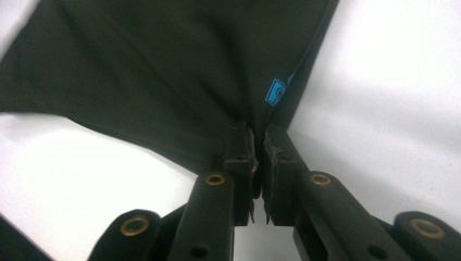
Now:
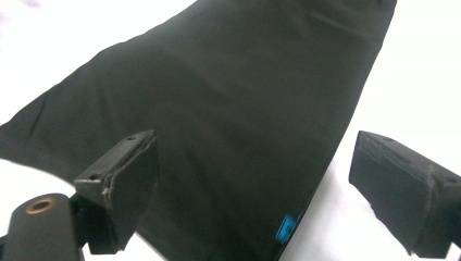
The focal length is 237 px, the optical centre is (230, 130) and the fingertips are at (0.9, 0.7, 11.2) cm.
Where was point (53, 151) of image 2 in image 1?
[47, 93]
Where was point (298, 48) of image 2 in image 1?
out of view
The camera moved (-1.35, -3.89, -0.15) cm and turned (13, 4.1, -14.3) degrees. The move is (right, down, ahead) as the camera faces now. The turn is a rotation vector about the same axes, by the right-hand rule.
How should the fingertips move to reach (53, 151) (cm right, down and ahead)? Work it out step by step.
Same point in image 1: (47, 93)
Lens distortion: small
Corrected for the turn = (47, 93) rotated by (-13, -4.1, 14.3) degrees = (34, 99)
Disparity in y = 99 - 151 = -52 px
Pixels from centre = 99 - 130 = -31 px
Depth = (focal length * move down - pixels from centre * move ahead) / disparity = (237 * (-3.89) - (-31) * (-0.15)) / (-52) = (-921.93 - 4.65) / (-52) = -926.58 / (-52) = 17.8 cm
Right of the camera = (x - centre x) * depth / focal length = (53 - 230) * 17.8 / 237 = -13.3 cm
Down from the camera = (y - centre y) * depth / focal length = (151 - 130) * 17.8 / 237 = 1.6 cm
From the fingertips = (right, down, depth) - fingertips = (-13.3, 1.6, 17.8) - (0.9, 0.7, 11.2) = (-14.2, 0.9, 6.6) cm
Is that point where the fingertips would close? no
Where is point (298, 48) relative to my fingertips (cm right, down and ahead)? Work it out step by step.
Same point in image 1: out of view, so can't triangulate
Depth by eye ≈ 20.6 cm
Right of the camera = (x - centre x) * depth / focal length = (298 - 230) * 20.6 / 237 = 5.9 cm
Down from the camera = (y - centre y) * depth / focal length = (48 - 130) * 20.6 / 237 = -7.1 cm
From the fingertips = (right, down, depth) - fingertips = (5.9, -7.1, 20.6) - (0.9, 0.7, 11.2) = (5.0, -7.8, 9.4) cm
Is that point where the fingertips would close? no
